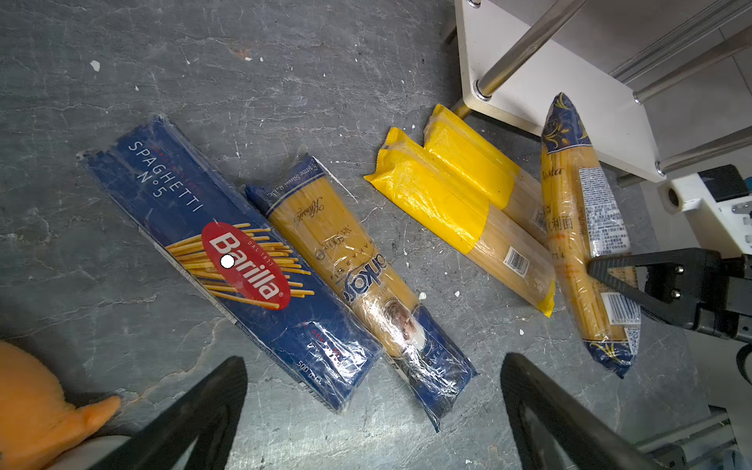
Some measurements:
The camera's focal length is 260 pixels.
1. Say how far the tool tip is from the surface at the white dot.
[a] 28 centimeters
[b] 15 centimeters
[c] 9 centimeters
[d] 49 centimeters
b
